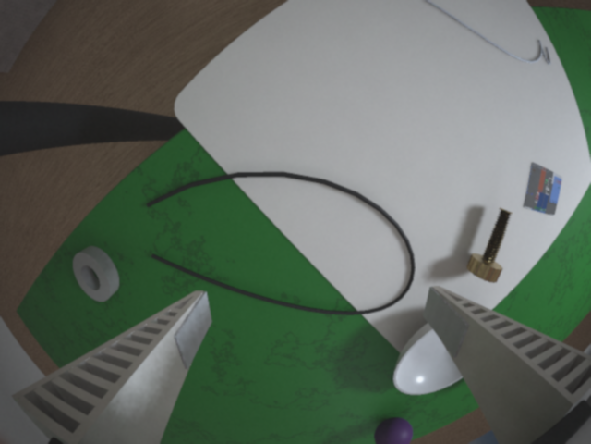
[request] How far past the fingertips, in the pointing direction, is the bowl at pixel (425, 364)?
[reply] Approx. 4.6 inches.
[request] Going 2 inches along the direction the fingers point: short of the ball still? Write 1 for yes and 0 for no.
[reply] 1
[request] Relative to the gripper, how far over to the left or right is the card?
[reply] 11.2 inches right.
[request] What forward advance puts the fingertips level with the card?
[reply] Approx. 4.1 inches.
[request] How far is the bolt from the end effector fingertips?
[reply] Approx. 7.7 inches.
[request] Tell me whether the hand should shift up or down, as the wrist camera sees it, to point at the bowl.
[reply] Down.
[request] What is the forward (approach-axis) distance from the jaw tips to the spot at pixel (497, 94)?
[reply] Approx. 3.9 inches.
